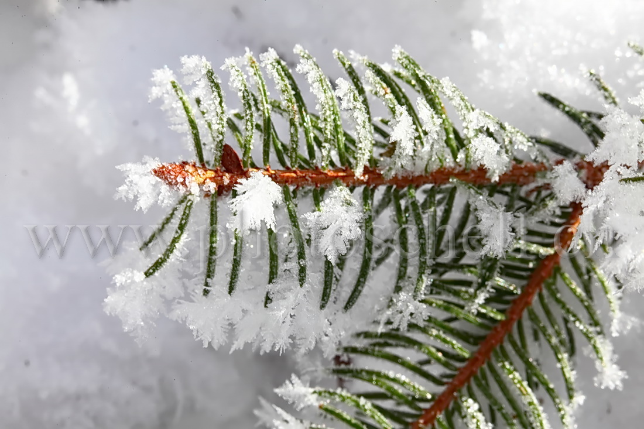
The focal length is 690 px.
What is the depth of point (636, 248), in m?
0.087
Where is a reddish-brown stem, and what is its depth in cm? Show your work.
Pixel: (342, 174)
Edges: (155, 174), (545, 168)
Size in the image = √((545 - 155)² + (174 - 168)²) = 390 px
Real size ≈ 5.6 cm
Distance = focal length · real size / size in the image = 690 · 5.6 / 390 = 9.9 cm
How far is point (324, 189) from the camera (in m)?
0.100
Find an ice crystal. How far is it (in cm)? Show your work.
Pixel: (335, 223)
Edges: (326, 258), (345, 186)
Size in the image = √((345 - 326)² + (258 - 186)²) = 74 px
Real size ≈ 1.0 cm
Distance = focal length · real size / size in the image = 690 · 1.0 / 74 = 9.3 cm
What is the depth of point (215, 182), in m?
0.093
